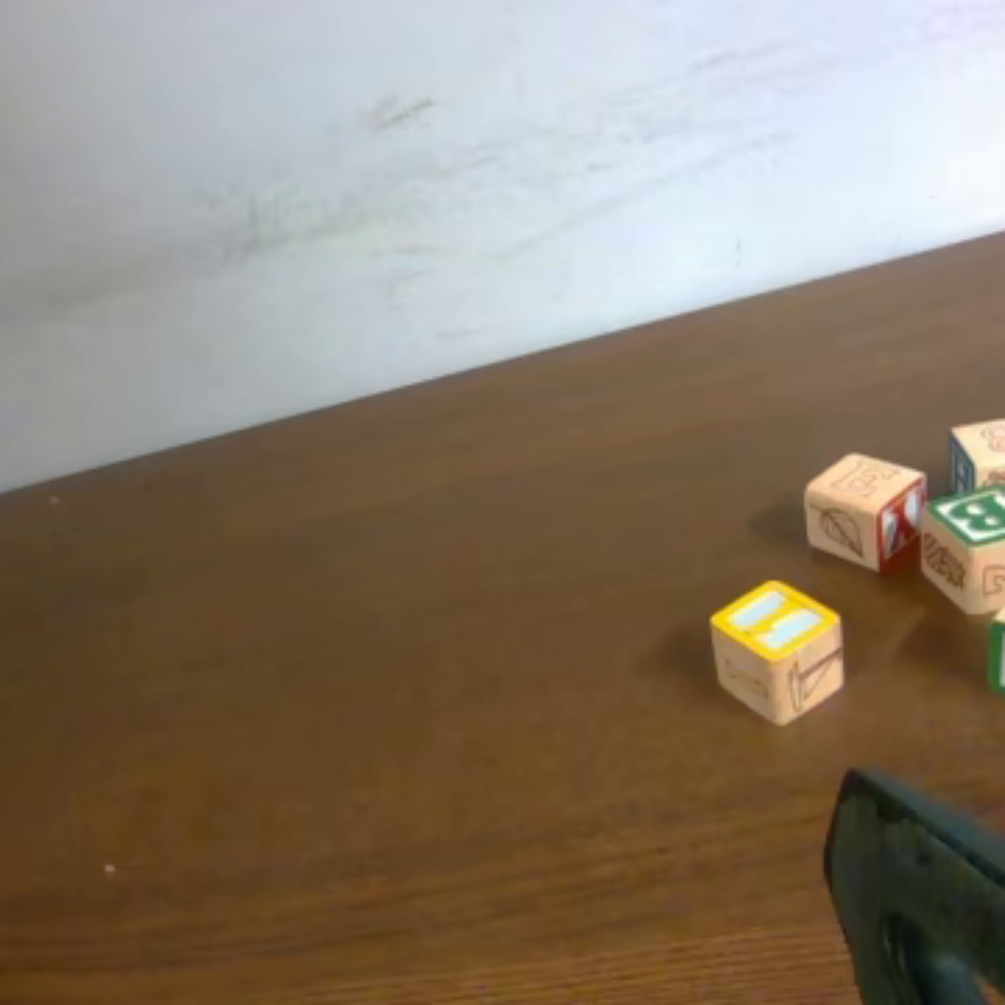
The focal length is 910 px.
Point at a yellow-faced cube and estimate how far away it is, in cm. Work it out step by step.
Position in the image: (774, 629)
Opposite edges: (743, 596), (816, 705)
Apparent size = √((816 - 743)² + (705 - 596)²) = 131 px
Real size ≈ 4.2 cm
Depth = focal length · real size / apparent size = 910 · 4.2 / 131 = 29.2 cm
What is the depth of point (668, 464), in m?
0.454
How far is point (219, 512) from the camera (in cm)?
55.8
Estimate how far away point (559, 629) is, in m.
0.373
